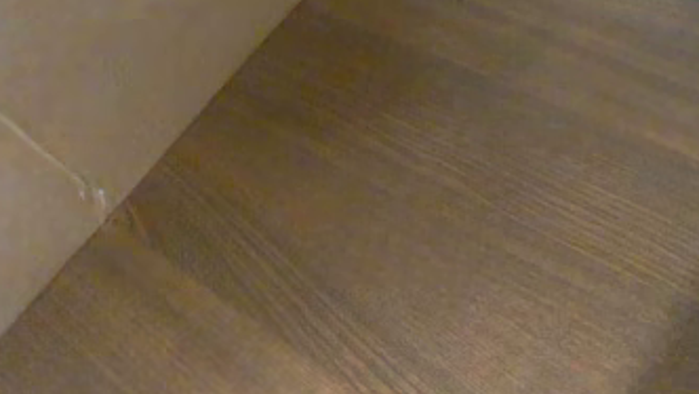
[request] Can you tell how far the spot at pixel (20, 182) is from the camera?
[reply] Depth: 56.6 cm.
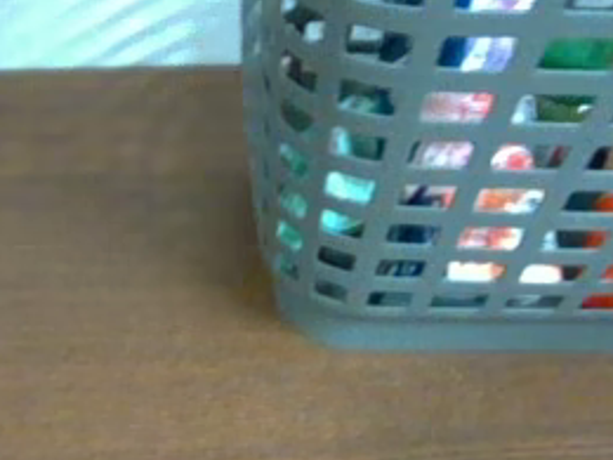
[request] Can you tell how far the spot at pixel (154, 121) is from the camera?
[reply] Depth: 58.4 cm.
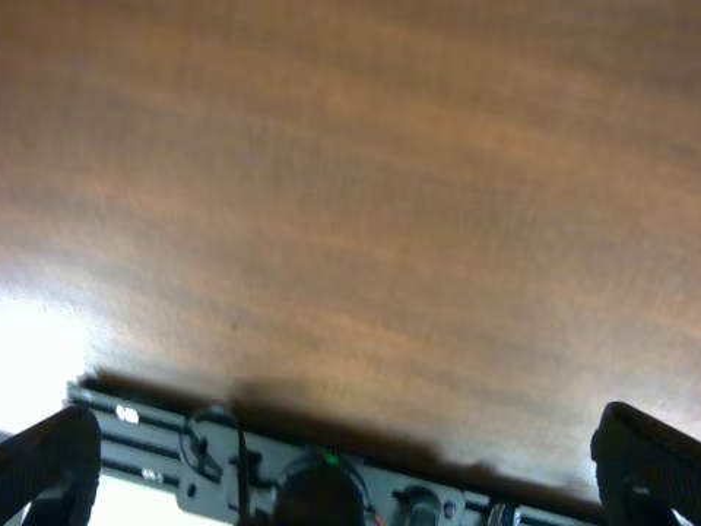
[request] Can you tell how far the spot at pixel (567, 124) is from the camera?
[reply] Depth: 34.0 cm.
